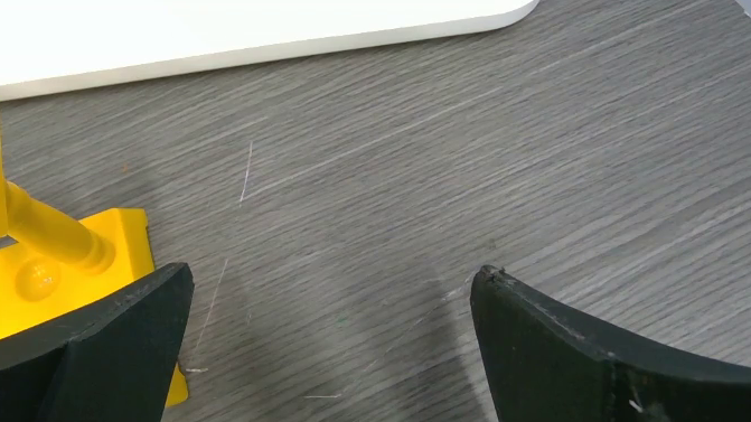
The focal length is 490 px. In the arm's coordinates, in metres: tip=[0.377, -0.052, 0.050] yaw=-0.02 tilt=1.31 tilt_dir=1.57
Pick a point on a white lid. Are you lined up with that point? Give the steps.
White lid: pixel (237, 0)
Where the gripper would land if it went straight down: (335, 305)
Offset right in the image ≈ -0.046 m
Offset up in the image ≈ 0.147 m
Image right, in the arm's axes = (cos(yaw), sin(yaw)) = (cos(-0.02), sin(-0.02)) = (1.000, -0.020)
Image up, in the arm's axes = (-sin(yaw), cos(yaw)) = (0.020, 1.000)
Move = offset right * image right + offset up * image up = -0.046 * (1.000, -0.020) + 0.147 * (0.020, 1.000) = (-0.043, 0.148) m
Target = tip + move = (0.377, -0.052) + (-0.043, 0.148) = (0.334, 0.096) m
Length of the move = sqrt((-0.043)^2 + 0.148^2) = 0.154 m
Lined up (within 0.02 m)? 0.154 >= 0.02, so no
